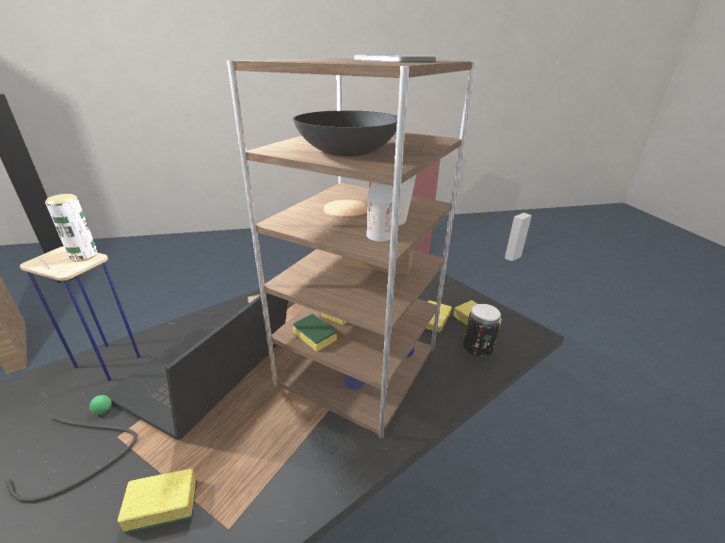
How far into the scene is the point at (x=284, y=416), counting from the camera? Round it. Estimated at 32 inches.
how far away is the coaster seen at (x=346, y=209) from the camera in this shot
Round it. Estimated at 30 inches.
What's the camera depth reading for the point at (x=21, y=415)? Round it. 32 inches, roughly.
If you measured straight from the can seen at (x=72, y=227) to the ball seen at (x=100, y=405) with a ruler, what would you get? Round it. My estimate is 15 inches.
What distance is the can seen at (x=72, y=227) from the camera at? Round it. Around 30 inches.
